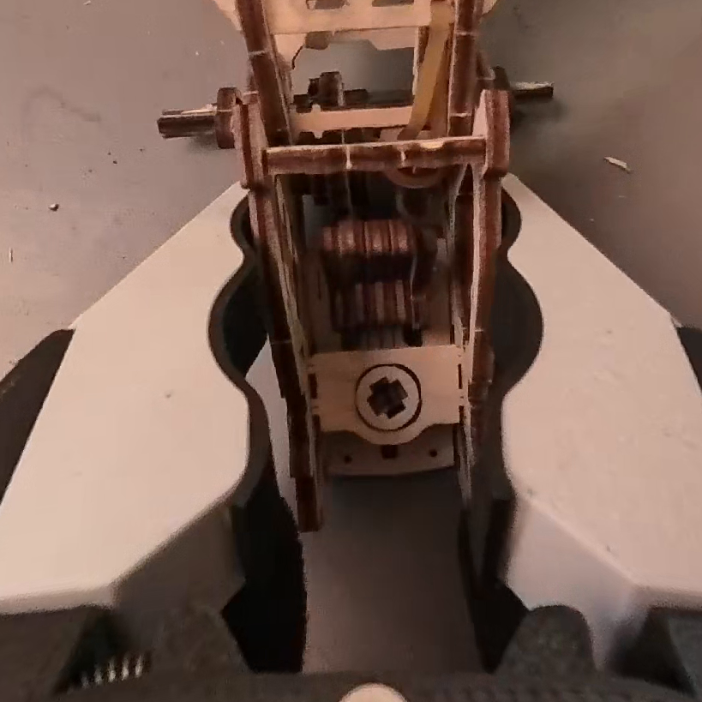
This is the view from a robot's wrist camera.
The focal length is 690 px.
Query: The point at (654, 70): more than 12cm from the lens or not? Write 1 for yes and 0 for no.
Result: 1
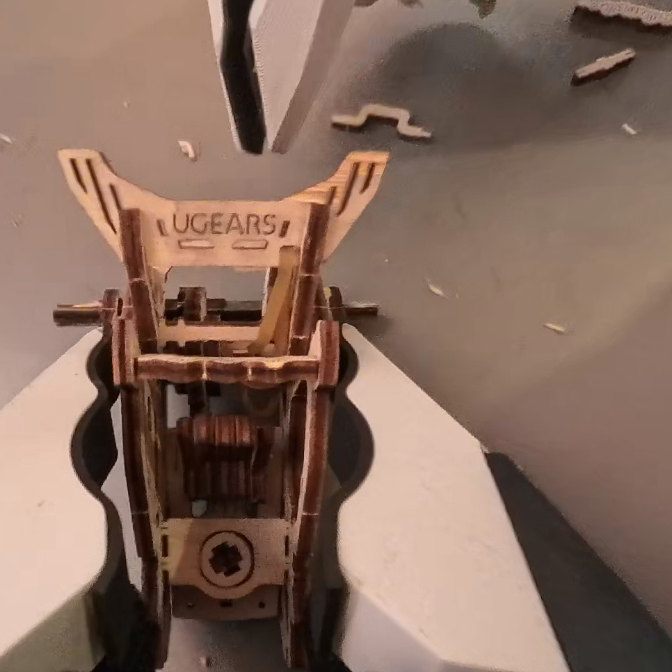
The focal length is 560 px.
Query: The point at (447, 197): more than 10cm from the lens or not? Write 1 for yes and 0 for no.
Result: 1
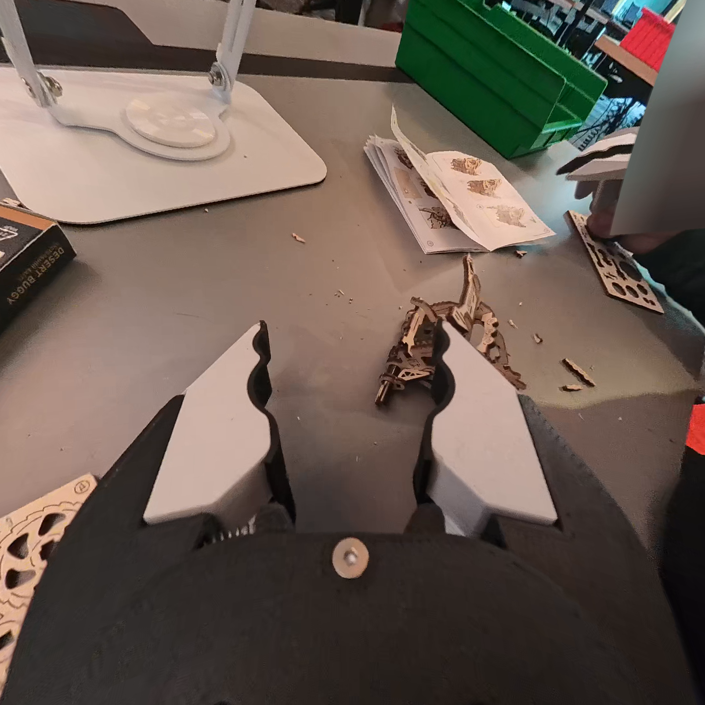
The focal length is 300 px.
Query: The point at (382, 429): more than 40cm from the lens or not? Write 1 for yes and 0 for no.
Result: 0
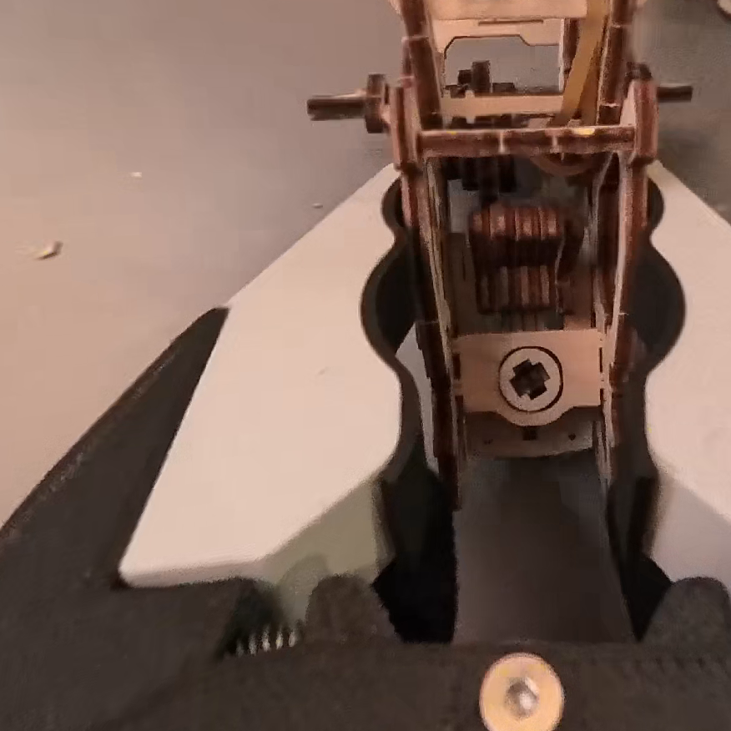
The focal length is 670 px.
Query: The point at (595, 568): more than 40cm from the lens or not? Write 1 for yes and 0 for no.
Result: 0
